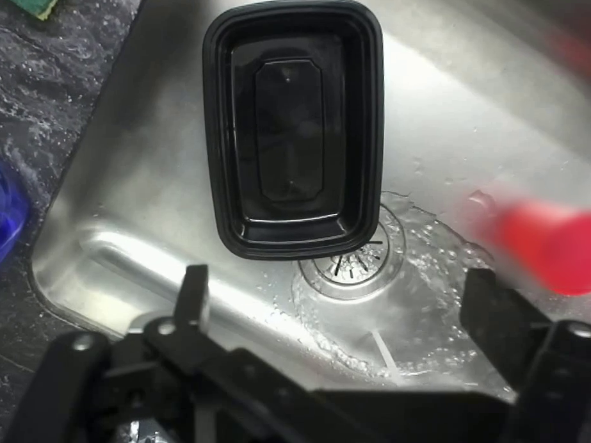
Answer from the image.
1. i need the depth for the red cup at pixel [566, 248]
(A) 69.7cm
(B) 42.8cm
B
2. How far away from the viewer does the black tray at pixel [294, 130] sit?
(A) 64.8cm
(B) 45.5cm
B
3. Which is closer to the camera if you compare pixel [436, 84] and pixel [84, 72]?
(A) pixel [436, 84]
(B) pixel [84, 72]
B
